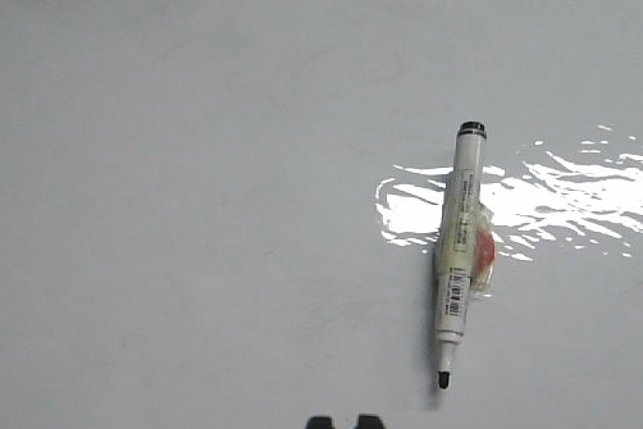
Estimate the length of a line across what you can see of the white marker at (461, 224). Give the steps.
Actual span ≈ 13.2 cm
Edges: (438, 383), (477, 122)
Apparent span = √((477 − 438)² + (383 − 122)²) = 264 px
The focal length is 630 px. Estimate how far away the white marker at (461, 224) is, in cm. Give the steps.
Depth = focal length × actual span / apparent span = 630 × 13.2 / 264 = 31.5 cm
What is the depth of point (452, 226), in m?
0.308
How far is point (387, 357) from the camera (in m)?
0.310
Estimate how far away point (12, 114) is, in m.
0.365
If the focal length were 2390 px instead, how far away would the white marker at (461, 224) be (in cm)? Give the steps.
Depth = focal length × actual span / apparent span = 2390 × 13.2 / 264 = 119.5 cm
